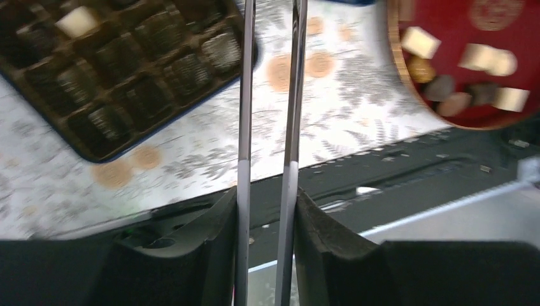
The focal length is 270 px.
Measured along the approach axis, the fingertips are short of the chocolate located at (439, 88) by 18.2 cm.
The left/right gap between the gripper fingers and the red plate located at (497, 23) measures 27.1 cm to the right.
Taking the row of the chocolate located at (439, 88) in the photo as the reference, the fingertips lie below it.
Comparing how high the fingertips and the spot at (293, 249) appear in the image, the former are higher.
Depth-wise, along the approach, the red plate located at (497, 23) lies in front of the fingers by 24.7 cm.
